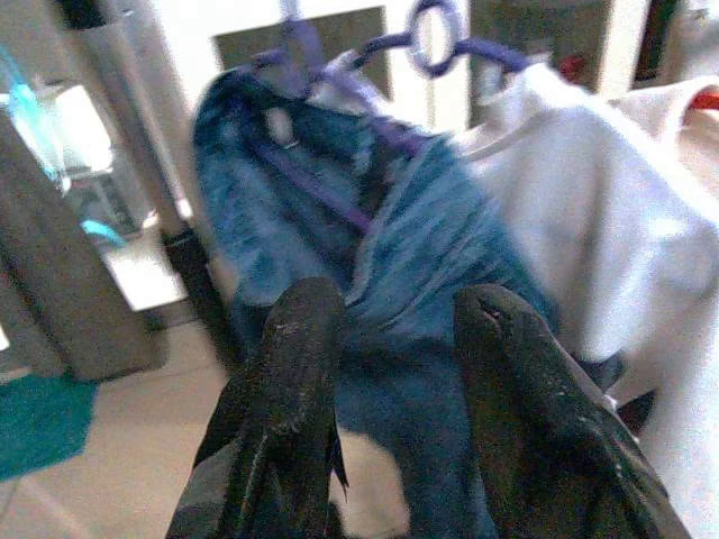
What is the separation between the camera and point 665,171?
0.641 feet

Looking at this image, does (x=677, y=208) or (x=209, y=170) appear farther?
(x=209, y=170)

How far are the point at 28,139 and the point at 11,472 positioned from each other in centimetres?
74.3

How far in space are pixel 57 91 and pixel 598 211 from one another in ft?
3.593

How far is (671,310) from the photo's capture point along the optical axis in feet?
0.710

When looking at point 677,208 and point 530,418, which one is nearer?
point 530,418

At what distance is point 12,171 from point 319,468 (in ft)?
3.379

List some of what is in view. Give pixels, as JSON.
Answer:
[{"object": "blue garment", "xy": [338, 225]}]

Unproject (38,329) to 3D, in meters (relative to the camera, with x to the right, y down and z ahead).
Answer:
(-0.732, 0.129, 1.002)

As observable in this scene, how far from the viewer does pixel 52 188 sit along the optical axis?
881 mm

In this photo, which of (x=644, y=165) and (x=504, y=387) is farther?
(x=644, y=165)

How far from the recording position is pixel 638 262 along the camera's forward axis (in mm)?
210

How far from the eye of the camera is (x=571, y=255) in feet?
0.776

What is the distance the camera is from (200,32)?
59.2cm

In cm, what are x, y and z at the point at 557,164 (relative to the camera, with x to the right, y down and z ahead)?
(9.6, -5.4, 22.4)

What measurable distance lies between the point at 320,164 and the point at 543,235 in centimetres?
14.0

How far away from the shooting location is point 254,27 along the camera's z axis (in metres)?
0.603

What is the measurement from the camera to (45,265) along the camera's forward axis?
919 mm
